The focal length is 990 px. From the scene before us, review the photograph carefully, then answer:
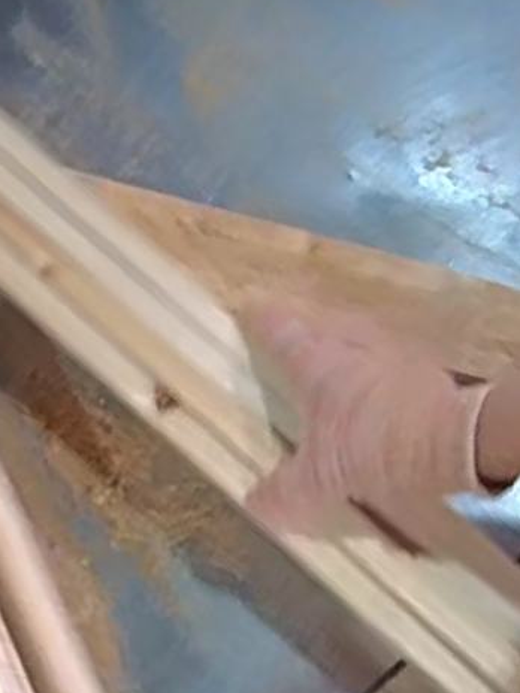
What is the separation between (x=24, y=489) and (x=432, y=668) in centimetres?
27.4

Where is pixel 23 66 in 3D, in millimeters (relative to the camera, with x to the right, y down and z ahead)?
(-187, -221, 776)

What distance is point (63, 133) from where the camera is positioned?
0.754m

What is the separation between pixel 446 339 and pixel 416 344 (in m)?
0.020

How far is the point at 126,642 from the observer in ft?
2.029

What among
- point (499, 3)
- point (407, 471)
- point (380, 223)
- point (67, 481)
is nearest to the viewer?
point (407, 471)

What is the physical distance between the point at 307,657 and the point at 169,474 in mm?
142

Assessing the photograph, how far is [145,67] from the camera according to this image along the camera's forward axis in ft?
2.513

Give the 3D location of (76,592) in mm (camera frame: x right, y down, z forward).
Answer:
(-111, 149, 628)

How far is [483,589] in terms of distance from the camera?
55.7cm

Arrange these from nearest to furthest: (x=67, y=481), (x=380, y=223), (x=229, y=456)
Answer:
(x=229, y=456) → (x=67, y=481) → (x=380, y=223)

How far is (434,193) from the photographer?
72.8 cm

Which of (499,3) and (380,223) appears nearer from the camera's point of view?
(380,223)

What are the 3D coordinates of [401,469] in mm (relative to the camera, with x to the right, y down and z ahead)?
(72, 62, 507)

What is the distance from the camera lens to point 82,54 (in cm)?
77.6

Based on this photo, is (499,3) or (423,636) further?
(499,3)

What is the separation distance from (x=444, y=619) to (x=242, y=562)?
0.144 metres

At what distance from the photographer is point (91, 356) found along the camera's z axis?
0.604m

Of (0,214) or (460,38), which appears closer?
(0,214)

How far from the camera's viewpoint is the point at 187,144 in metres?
0.746

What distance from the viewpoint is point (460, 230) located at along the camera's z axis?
71.7cm

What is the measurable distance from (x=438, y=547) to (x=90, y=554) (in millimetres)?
218

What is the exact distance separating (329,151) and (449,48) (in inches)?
5.45
